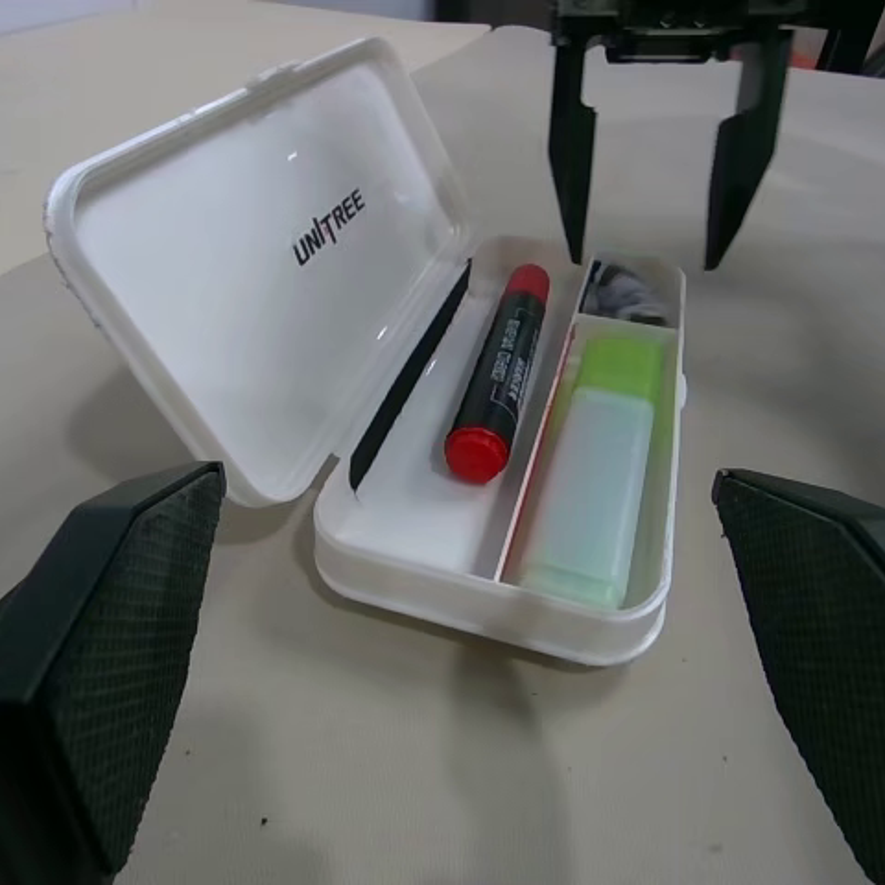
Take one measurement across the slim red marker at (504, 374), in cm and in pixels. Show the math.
Actual size ≈ 1.8 cm
Endpoints: (476, 365), (528, 383)
Apparent size = √((528 − 476)² + (383 − 365)²) = 55 px
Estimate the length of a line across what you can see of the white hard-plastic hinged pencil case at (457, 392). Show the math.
Actual size ≈ 15.6 cm
Endpoints: (131, 139), (670, 557)
Apparent size = √((670 − 131)² + (557 − 139)²) = 682 px
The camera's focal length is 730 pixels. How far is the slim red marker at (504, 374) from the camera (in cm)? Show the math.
Depth = focal length × actual size / apparent size = 730 × 1.8 / 55 = 23.9 cm
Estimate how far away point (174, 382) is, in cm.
15.4
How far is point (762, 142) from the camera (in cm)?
24.2
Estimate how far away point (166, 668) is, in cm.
8.1
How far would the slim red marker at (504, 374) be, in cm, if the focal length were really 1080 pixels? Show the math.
Depth = focal length × actual size / apparent size = 1080 × 1.8 / 55 = 35.3 cm
